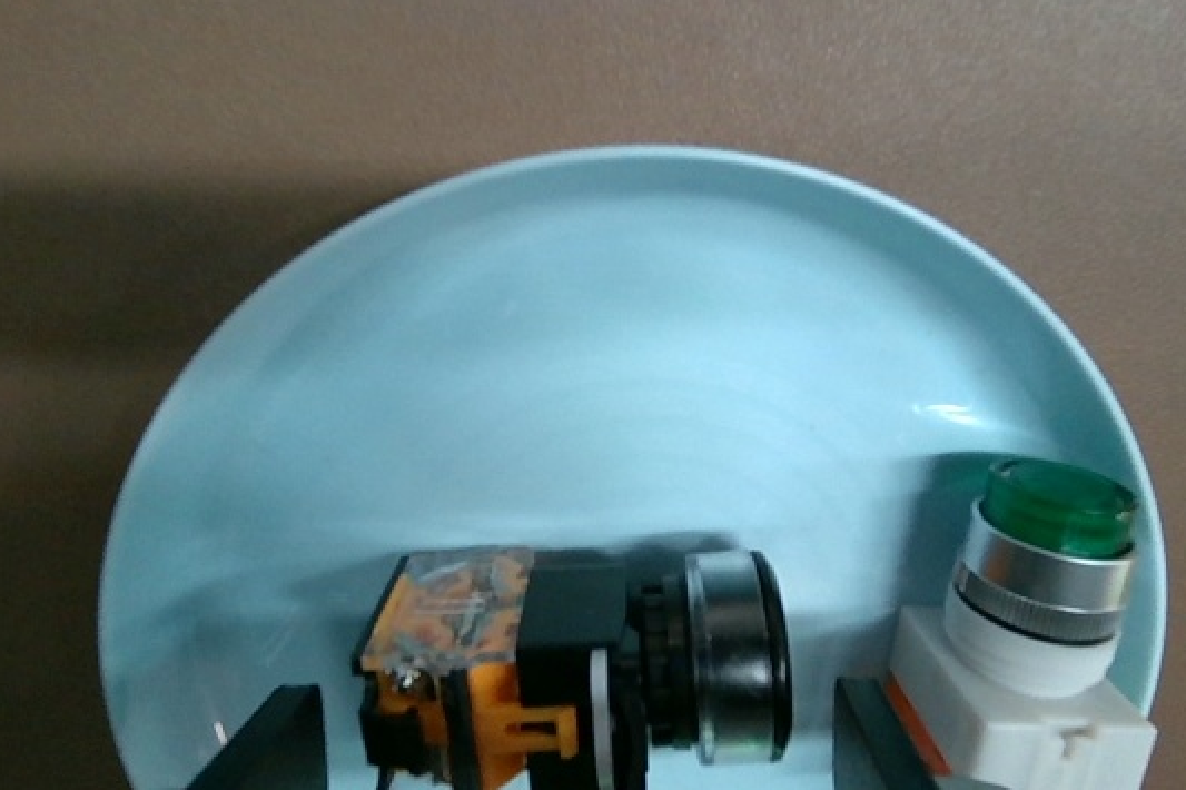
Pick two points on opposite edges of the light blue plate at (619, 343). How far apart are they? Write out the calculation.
Real size ≈ 17.3 cm
Opposite edges: (114, 522), (1158, 522)
Size in pixels = 1158 - 114 = 1044 px
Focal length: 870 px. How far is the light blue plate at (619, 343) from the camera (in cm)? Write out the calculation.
Distance from the camera = focal length * real size / size in pixels = 870 * 17.3 / 1044 = 14.4 cm
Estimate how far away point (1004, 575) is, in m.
0.14
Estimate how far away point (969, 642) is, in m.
0.14
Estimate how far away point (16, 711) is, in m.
0.17
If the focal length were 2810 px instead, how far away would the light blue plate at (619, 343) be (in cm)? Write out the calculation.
Distance from the camera = focal length * real size / size in pixels = 2810 * 17.3 / 1044 = 46.6 cm
